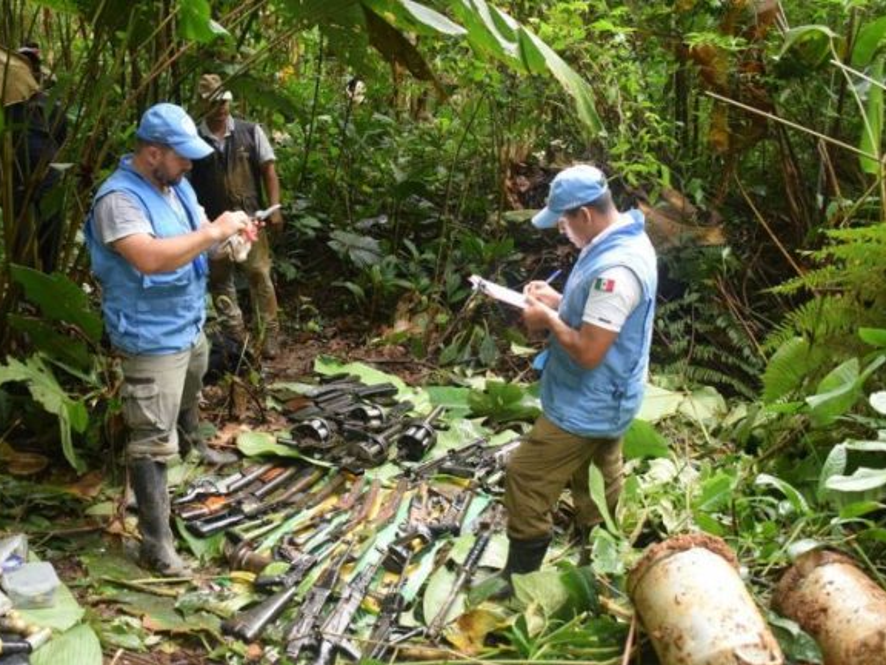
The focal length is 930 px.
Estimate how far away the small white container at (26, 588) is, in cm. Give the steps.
Edge pixels: (0, 584), (60, 584)
Real size ≈ 21.5 cm
Apparent size = 60 - 0 = 60 px
Depth = focal length · real size / apparent size = 930 · 21.5 / 60 = 333.2 cm
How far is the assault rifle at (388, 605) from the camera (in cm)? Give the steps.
Edge pixels: (409, 566), (371, 659)
Real size ≈ 38.0 cm
Apparent size = √((409 - 371)² + (659 - 566)²) = 100 px
Depth = focal length · real size / apparent size = 930 · 38.0 / 100 = 353.4 cm
